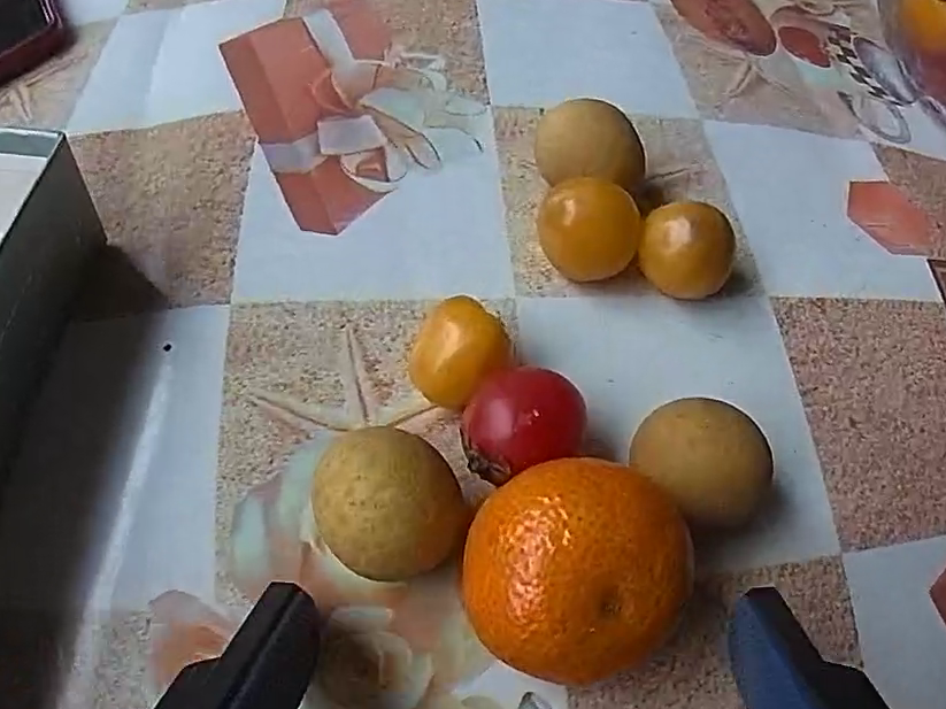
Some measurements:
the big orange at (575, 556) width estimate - 1.4 in
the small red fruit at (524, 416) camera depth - 4.8 in
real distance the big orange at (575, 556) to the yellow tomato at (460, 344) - 1.9 in
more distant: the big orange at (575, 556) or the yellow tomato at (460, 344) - the yellow tomato
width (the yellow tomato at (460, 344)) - 0.8 in
